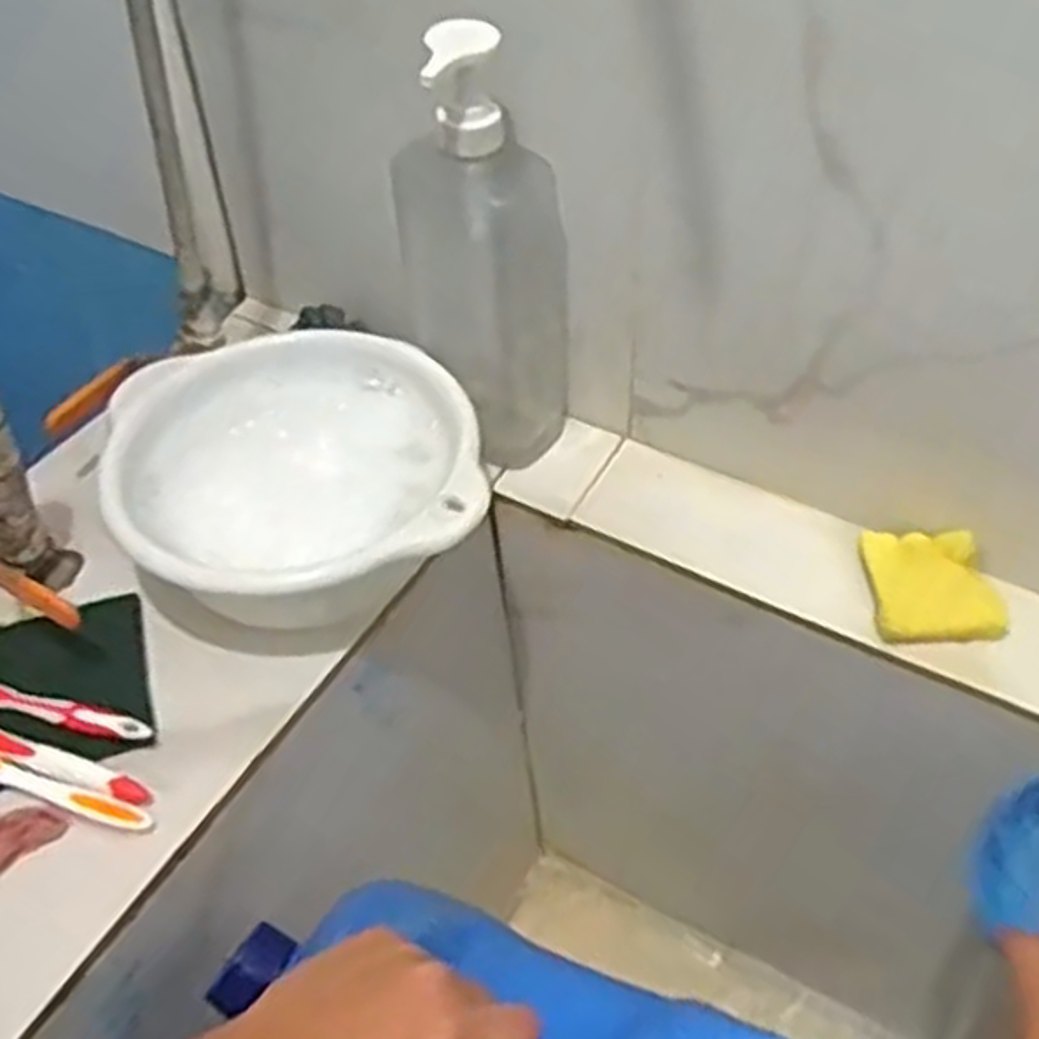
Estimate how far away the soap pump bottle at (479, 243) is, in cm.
69.4
